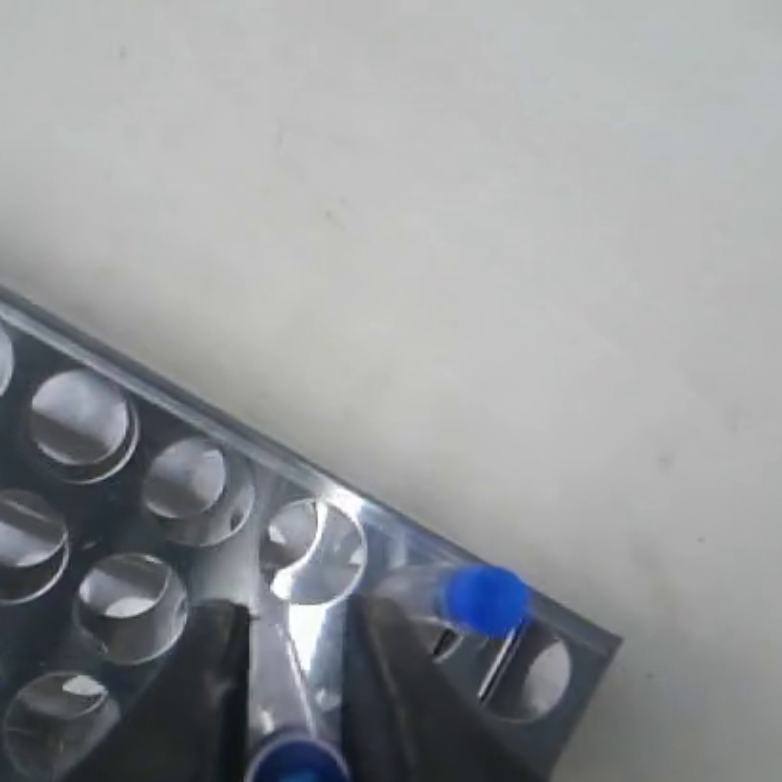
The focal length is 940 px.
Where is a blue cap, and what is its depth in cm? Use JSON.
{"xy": [486, 600], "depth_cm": 15.7}
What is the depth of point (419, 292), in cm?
27.1
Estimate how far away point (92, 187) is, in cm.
25.0
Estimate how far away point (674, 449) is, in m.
0.291
